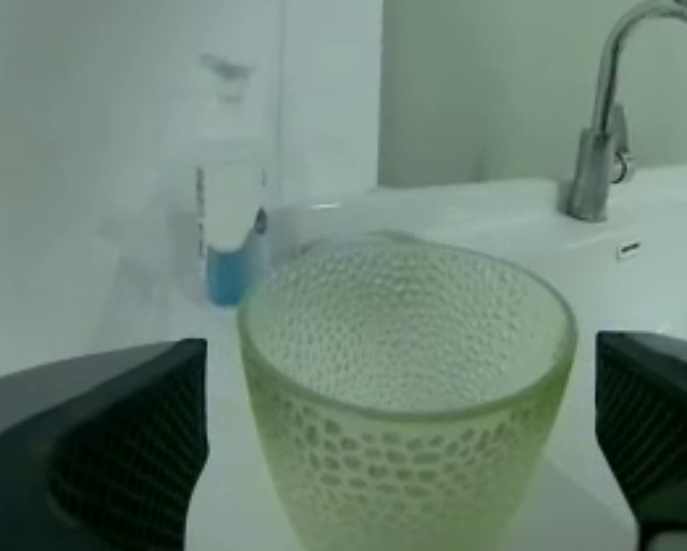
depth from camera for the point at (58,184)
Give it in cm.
~30.7 cm.

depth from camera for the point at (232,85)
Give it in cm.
~31.0 cm.

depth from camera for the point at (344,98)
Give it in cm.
~33.9 cm.

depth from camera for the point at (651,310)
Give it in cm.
~46.3 cm.

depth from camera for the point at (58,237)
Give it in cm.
~32.4 cm.

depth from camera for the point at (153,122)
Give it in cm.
~30.7 cm.

